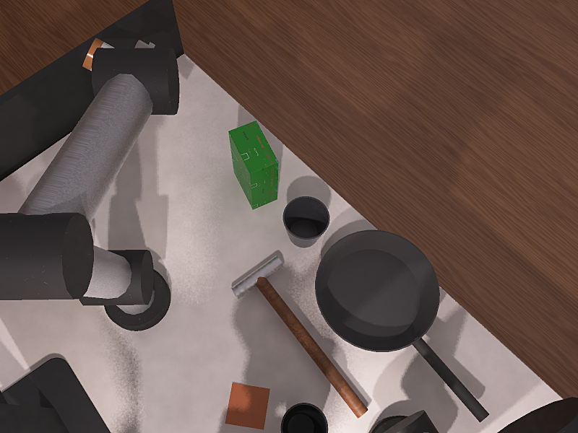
[INFO] the pan at (384, 299) depth value: 100.6 cm
[INFO] distant one of the spot at (571, 150), the box at (254, 164): The spot at (571, 150)
[INFO] camera range to the spot at (47, 143): 113.0 cm
